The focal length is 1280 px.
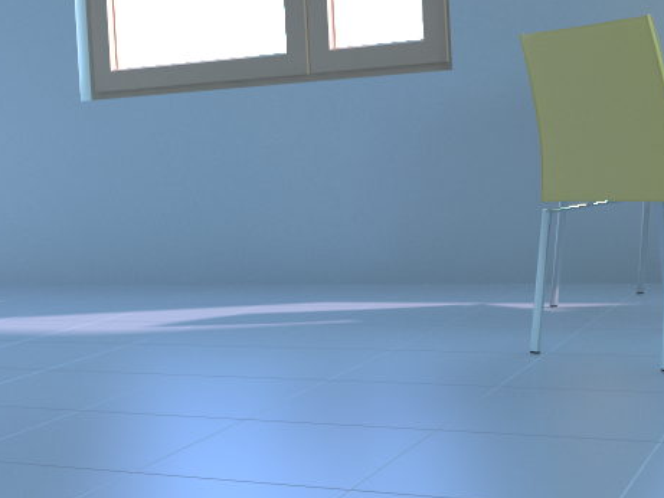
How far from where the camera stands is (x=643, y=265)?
12.6 ft

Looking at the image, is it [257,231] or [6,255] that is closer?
[257,231]

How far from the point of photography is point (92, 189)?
4865 mm

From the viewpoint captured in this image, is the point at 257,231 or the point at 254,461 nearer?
the point at 254,461

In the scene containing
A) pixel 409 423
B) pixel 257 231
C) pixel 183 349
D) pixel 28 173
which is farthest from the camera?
pixel 28 173

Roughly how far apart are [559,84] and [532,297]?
1.24 metres

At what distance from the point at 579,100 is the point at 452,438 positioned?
94 centimetres

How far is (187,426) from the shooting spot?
88.5 inches

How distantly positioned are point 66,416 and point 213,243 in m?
2.34

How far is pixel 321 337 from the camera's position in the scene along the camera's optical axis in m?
3.25

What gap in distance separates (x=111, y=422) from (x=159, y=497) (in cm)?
54

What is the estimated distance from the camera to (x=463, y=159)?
4.30m

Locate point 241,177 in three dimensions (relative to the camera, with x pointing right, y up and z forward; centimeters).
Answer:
(-33, 26, 462)

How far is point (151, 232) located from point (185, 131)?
1.34ft

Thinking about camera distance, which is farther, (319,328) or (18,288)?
(18,288)

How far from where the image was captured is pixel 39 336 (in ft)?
11.5

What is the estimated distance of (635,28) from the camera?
257cm

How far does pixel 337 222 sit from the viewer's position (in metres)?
4.49

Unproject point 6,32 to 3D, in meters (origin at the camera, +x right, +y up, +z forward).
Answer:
(-1.29, 0.86, 4.96)

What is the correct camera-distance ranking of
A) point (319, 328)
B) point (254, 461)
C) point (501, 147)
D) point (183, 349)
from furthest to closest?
point (501, 147) > point (319, 328) > point (183, 349) > point (254, 461)

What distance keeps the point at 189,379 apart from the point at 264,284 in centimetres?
190

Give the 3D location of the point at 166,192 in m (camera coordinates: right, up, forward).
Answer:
(-0.62, 0.21, 4.74)

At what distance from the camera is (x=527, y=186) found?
4.23 m
